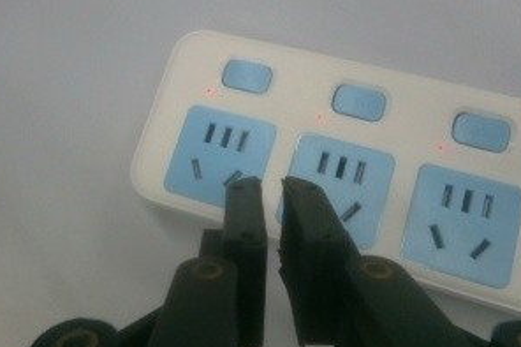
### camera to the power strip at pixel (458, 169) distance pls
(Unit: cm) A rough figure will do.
About 13 centimetres.

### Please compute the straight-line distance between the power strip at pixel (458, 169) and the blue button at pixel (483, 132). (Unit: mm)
About 16 millimetres.

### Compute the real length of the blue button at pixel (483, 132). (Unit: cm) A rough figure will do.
About 2 centimetres.

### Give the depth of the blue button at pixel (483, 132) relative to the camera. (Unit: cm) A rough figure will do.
About 13 centimetres.

